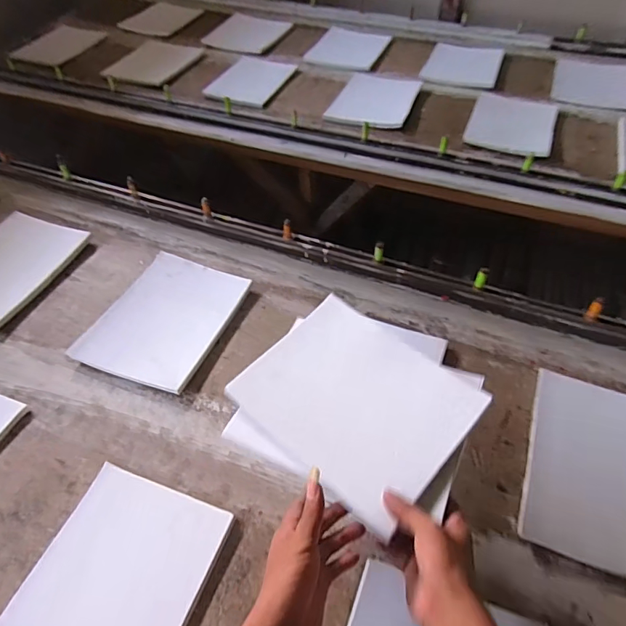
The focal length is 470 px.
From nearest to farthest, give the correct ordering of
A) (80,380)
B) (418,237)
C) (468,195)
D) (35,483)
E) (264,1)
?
(35,483) < (80,380) < (468,195) < (418,237) < (264,1)

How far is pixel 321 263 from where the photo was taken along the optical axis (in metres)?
0.924

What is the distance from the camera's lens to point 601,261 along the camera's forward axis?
130.6 cm

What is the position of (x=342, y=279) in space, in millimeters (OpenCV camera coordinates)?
(56, -62, 893)

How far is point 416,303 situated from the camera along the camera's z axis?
0.850m

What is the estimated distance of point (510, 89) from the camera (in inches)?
49.92

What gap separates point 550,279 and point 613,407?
733 millimetres

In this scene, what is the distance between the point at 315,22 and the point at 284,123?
57.2cm

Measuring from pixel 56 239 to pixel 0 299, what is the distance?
15.3cm

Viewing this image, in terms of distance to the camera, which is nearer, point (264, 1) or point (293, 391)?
point (293, 391)

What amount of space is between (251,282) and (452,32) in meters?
1.135

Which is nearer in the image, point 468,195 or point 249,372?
point 249,372

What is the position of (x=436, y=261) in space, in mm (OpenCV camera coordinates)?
(377, -156, 1439)

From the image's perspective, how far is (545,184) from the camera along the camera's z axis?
1.013m

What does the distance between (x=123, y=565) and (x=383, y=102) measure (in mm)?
1166

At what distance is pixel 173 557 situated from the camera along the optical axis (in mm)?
588

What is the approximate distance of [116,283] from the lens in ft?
2.938

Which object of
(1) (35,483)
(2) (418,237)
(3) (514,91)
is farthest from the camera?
(2) (418,237)

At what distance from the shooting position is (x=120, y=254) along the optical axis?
0.936 metres

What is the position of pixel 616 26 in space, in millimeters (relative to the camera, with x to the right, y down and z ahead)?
(941, -887, 1464)

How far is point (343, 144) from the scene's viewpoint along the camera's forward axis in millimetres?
1135

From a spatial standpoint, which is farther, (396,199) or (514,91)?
(396,199)

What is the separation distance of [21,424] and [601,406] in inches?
34.15
